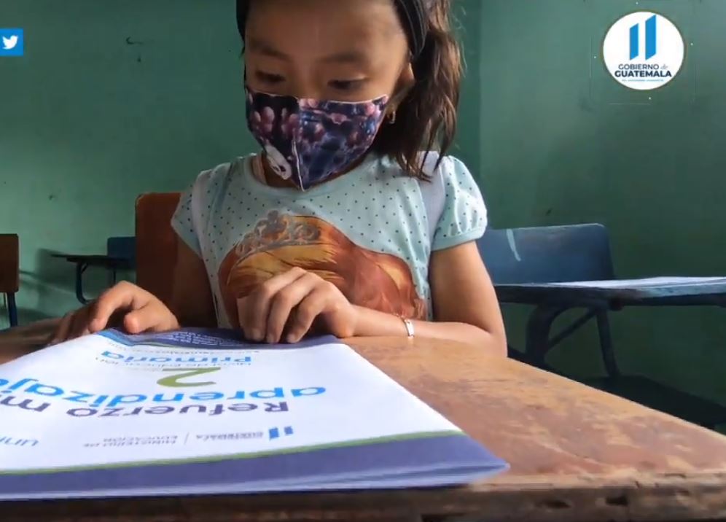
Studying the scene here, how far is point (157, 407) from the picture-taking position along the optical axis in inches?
11.8

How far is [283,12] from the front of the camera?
75 cm

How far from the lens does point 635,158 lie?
2090mm

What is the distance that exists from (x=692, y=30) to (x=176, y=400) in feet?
6.96

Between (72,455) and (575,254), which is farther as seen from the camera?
(575,254)

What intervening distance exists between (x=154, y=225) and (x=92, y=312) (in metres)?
0.71

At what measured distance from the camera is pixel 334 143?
83 centimetres

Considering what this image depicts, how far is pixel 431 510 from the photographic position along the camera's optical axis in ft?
0.70

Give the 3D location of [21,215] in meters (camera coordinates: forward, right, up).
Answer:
(3.19, -1.48, 0.20)

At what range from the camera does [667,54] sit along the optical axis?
208cm

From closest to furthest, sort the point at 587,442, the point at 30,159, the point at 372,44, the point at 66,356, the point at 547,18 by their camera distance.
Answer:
the point at 587,442, the point at 66,356, the point at 372,44, the point at 547,18, the point at 30,159

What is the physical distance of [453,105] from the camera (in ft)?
3.17

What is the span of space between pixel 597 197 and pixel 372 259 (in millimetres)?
1484

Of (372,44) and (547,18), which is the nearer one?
(372,44)

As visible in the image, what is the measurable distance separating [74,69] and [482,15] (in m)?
1.77

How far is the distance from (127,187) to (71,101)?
437 mm

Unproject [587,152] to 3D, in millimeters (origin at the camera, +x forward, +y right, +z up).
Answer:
(2195, 670, 324)

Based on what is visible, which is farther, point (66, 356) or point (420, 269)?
point (420, 269)

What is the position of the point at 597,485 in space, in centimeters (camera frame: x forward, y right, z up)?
(22, 7, -7)

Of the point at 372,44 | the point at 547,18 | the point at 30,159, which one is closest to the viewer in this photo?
the point at 372,44

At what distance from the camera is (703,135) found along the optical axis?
6.50 feet

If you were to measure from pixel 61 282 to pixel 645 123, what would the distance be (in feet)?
8.10

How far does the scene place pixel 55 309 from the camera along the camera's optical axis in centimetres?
327
